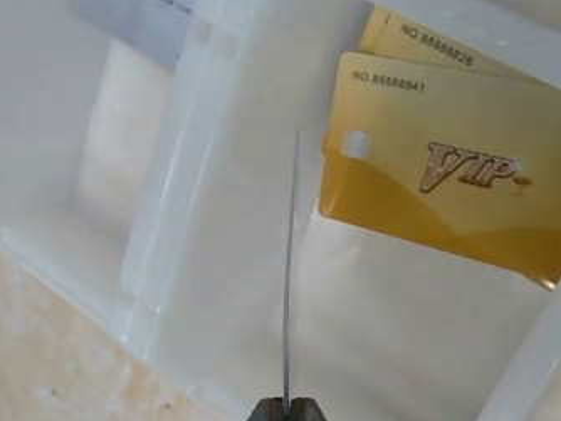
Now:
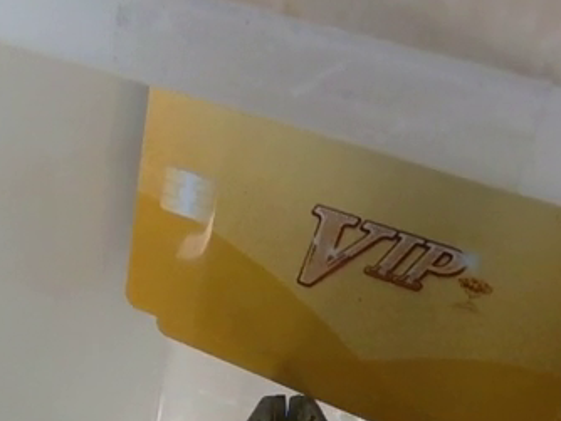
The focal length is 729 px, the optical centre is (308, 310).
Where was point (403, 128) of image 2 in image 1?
[482, 36]
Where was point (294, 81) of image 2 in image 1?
[438, 8]
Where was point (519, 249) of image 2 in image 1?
[543, 139]
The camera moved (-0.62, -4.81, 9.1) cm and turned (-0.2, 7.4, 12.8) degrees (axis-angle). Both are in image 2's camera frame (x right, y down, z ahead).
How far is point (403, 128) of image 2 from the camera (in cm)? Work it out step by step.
Same point in image 1: (482, 36)
Lens distortion: small
Corrected for the turn = (482, 36) rotated by (0.2, -7.4, -12.8) degrees = (322, 17)
Parallax in y = 17 - 128 = -111 px
Pixels from centre = 17 - 310 = -293 px
Depth = (focal length * move down - pixels from centre * move ahead) / parallax = (729 * (-4.81) - (-293) * 9.1) / (-111) = (-3506.49 - (-2666.3)) / (-111) = -840.19 / (-111) = 7.6 cm
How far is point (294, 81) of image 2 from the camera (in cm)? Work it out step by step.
Same point in image 1: (438, 8)
Lens distortion: small
Corrected for the turn = (438, 8) rotated by (0.2, -7.4, -12.8) degrees = (274, -3)
Parallax in y = -3 - 81 = -84 px
Pixels from centre = -3 - 310 = -313 px
Depth = (focal length * move down - pixels from centre * move ahead) / parallax = (729 * (-4.81) - (-313) * 9.1) / (-84) = (-3506.49 - (-2848.3)) / (-84) = -658.19 / (-84) = 7.8 cm
